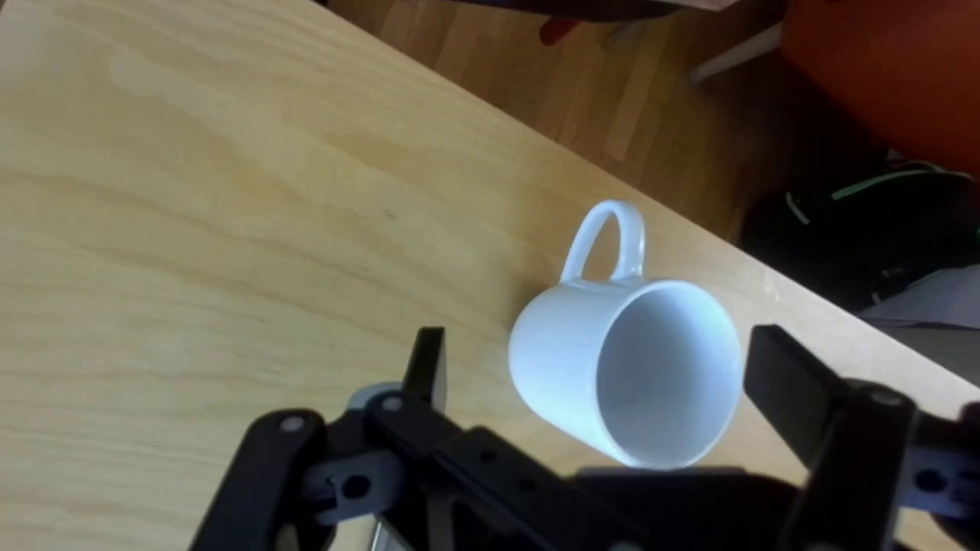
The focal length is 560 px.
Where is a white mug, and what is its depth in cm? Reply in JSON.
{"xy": [624, 350], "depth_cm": 31.3}
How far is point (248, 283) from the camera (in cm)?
26.9
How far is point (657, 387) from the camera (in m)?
0.293
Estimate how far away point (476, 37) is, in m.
1.158
